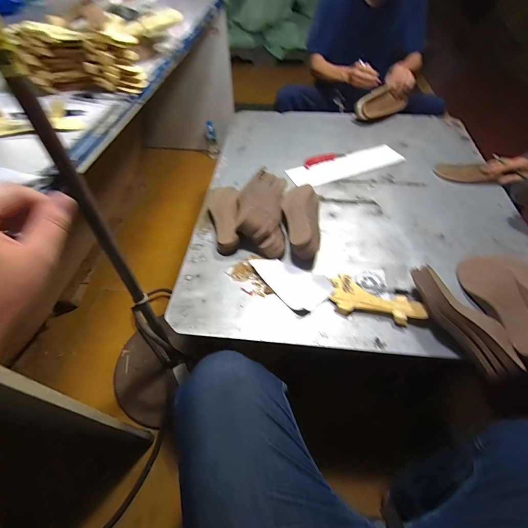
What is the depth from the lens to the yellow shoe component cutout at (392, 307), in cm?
61.4
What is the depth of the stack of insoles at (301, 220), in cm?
73.3
